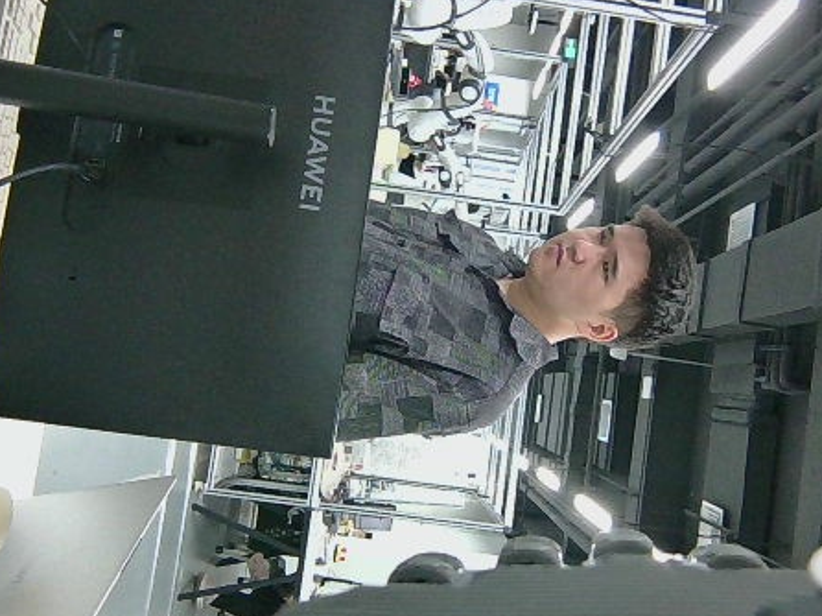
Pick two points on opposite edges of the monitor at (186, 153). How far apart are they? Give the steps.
True span ≈ 32.1 cm
Opposite edges: (18, 130), (369, 179)
Apparent span = sqrt((369 - 18)^2 + (179 - 130)^2) = 354 px
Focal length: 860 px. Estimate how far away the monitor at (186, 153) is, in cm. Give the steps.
Distance = focal length * true span / apparent span = 860 * 32.1 / 354 = 78.0 cm
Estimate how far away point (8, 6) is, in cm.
80.5
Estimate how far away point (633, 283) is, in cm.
117.4
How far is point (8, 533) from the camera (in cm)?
91.1
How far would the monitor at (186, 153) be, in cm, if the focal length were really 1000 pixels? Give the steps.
Distance = focal length * true span / apparent span = 1000 * 32.1 / 354 = 90.7 cm
